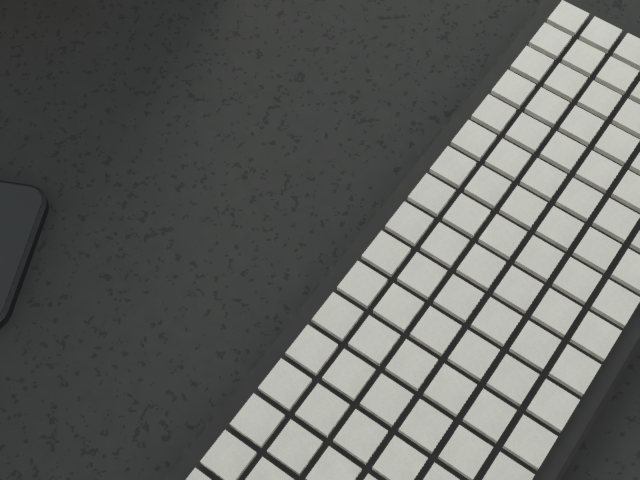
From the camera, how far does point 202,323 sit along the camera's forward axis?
421mm

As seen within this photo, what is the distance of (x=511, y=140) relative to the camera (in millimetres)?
453

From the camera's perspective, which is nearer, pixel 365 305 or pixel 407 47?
pixel 365 305

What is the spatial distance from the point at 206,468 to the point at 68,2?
0.275m

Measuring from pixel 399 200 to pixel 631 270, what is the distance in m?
0.108

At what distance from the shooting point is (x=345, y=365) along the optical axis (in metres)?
0.394

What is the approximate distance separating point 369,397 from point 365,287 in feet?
0.165

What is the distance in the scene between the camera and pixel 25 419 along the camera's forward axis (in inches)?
15.72

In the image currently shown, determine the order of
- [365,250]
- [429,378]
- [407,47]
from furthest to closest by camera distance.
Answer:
[407,47] > [365,250] > [429,378]

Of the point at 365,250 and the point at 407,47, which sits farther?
the point at 407,47

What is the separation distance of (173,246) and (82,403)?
83 millimetres

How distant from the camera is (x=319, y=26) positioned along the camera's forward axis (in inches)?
19.92

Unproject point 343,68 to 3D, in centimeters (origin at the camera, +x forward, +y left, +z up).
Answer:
(49.2, -1.2, 9.0)

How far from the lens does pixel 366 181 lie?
0.458m

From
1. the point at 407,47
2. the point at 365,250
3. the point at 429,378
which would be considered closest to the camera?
the point at 429,378

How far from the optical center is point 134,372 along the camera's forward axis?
0.410 metres

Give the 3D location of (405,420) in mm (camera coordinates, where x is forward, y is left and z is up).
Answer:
(383, -35, -73)

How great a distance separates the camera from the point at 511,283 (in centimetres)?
41.3

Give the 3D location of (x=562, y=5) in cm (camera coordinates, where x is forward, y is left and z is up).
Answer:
(49.2, -12.7, 12.3)

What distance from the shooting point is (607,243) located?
424 mm

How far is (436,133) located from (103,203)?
167mm

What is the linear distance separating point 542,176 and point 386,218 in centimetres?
7.7
